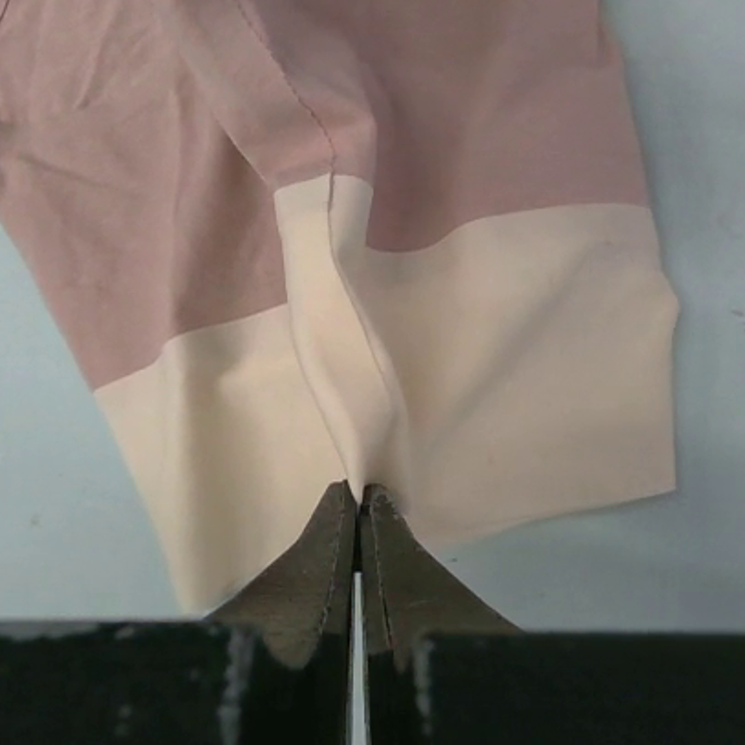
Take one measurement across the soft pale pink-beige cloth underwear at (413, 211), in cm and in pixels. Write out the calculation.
Real size ≈ 18.2 cm
Opposite edges: (47, 304), (640, 155)
Apparent size = √((640 - 47)² + (304 - 155)²) = 611 px
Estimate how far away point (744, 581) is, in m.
0.189
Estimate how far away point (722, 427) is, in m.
0.191
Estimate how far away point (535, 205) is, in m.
0.190
